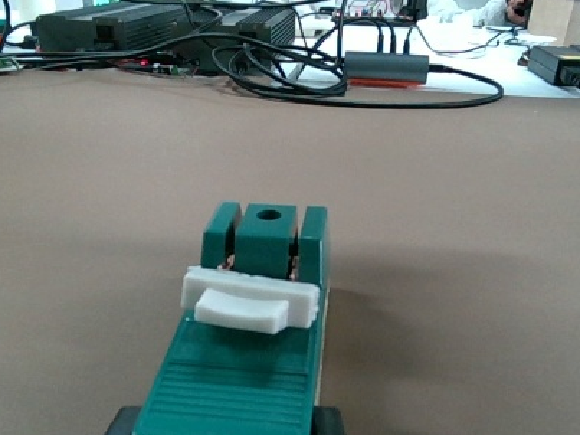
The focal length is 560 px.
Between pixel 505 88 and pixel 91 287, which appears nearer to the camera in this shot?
pixel 91 287

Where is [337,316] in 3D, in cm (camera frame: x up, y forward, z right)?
(-4.0, 22.7, 1.9)

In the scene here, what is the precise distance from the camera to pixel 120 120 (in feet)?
1.567

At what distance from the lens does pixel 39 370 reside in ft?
0.627

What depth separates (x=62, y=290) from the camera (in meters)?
0.239

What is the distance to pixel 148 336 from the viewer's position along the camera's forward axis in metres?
0.211

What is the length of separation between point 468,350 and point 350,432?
64 millimetres

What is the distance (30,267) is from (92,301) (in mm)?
47

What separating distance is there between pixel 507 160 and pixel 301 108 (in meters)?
0.193

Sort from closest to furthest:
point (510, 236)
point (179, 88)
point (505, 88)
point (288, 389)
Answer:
point (288, 389)
point (510, 236)
point (179, 88)
point (505, 88)

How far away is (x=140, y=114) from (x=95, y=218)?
0.691 ft

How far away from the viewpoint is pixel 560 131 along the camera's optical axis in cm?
47.4

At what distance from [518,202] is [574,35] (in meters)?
0.719

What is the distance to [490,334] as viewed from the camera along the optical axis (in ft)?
0.714

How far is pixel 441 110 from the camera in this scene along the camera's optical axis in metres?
0.529

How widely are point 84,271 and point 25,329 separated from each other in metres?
0.045

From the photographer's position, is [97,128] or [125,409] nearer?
[125,409]

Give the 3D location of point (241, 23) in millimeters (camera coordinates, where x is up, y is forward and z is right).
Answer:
(225, 661, -58)

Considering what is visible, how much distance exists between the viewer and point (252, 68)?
0.621m

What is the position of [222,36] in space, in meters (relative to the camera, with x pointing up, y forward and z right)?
(0.200, 0.629, -0.076)

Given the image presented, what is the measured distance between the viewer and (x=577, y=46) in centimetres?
74.0

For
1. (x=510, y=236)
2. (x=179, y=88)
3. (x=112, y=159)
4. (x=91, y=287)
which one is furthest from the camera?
(x=179, y=88)

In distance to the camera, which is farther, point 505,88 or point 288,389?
point 505,88
